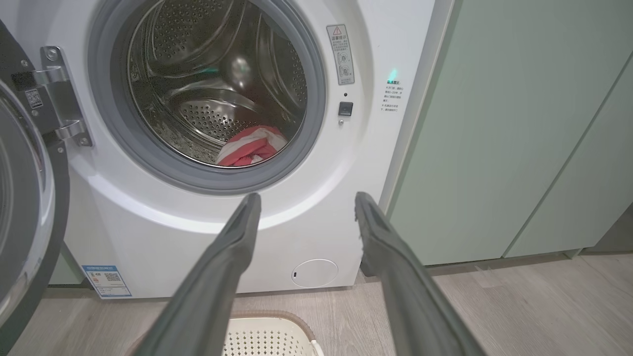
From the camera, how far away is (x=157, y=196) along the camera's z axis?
0.43m

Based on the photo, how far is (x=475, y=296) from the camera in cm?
67.2

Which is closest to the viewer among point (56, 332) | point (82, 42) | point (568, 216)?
point (82, 42)

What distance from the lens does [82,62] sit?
302 mm

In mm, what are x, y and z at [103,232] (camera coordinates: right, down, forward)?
(-392, 113, 432)

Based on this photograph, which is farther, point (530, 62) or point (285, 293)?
point (285, 293)

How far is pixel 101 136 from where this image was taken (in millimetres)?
355

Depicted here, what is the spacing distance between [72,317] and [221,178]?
1.688ft

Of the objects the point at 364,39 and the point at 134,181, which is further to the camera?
the point at 134,181

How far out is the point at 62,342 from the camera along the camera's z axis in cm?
47.8

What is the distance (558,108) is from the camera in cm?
44.9

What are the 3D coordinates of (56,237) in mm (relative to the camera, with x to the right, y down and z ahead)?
(-356, 91, 312)

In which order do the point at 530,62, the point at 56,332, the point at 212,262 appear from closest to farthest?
the point at 212,262
the point at 530,62
the point at 56,332

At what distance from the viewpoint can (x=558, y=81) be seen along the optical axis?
419 millimetres

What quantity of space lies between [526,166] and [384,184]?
0.32 m

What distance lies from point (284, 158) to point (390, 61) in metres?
0.23

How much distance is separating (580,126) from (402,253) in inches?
27.06

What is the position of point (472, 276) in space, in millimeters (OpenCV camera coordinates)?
(481, 325, 734)

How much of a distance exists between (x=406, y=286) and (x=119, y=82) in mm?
441

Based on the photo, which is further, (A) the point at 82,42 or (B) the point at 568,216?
(B) the point at 568,216

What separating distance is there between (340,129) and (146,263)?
47.7cm

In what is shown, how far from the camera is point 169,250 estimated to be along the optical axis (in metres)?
0.48

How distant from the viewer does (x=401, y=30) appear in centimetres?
32.8
